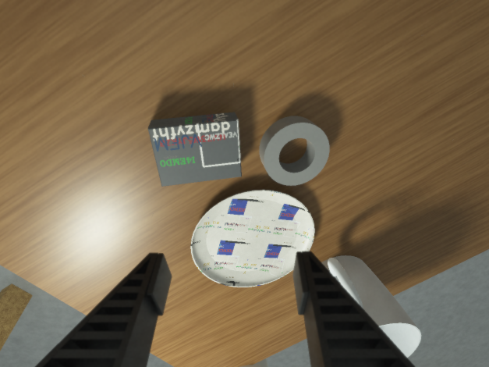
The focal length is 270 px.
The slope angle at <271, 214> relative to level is 0°.
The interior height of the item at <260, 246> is 0.9 cm.
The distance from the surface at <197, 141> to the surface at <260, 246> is 14.5 cm.
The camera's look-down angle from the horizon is 59°.
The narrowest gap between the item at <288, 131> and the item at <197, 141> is 2.0 cm.
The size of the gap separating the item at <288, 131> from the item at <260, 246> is 1.2 cm.
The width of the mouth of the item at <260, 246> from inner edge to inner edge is 12.8 cm.
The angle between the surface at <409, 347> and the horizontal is 89°.
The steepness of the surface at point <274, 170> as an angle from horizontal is 0°.
